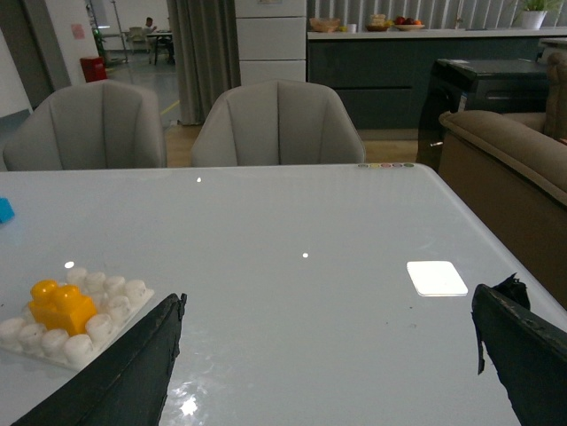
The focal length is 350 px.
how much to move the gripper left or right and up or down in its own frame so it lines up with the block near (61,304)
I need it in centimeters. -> It's 25.0 cm left and 20.2 cm down in the gripper's frame.
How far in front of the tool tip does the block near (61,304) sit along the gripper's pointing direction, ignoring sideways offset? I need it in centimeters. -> 20.4 cm forward.
